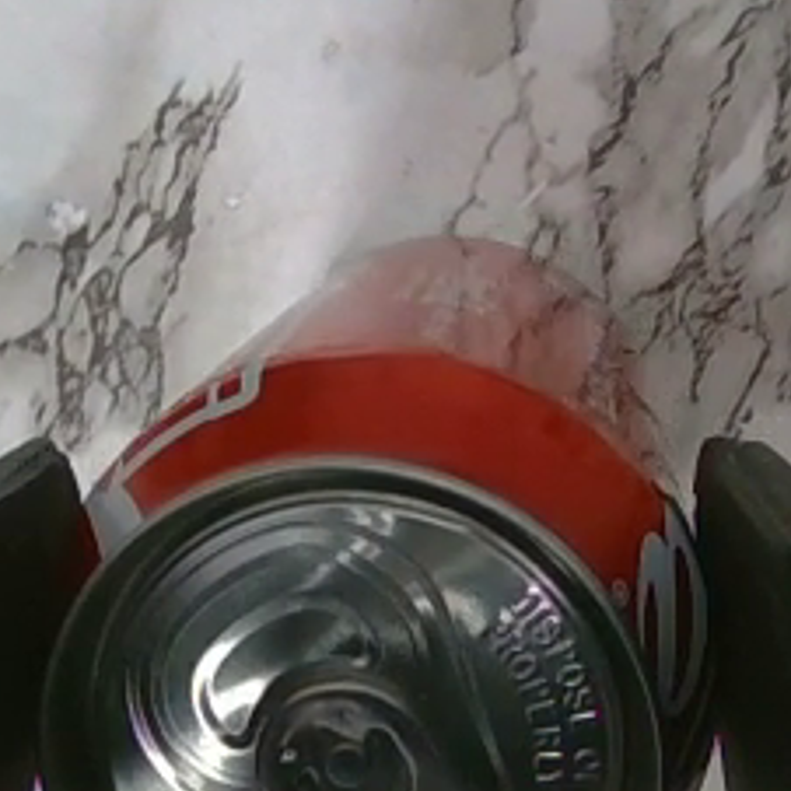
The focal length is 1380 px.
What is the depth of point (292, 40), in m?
0.223
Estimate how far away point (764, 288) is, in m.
0.220
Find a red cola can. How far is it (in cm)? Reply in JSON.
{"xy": [383, 684], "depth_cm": 11.4}
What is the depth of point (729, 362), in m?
0.223
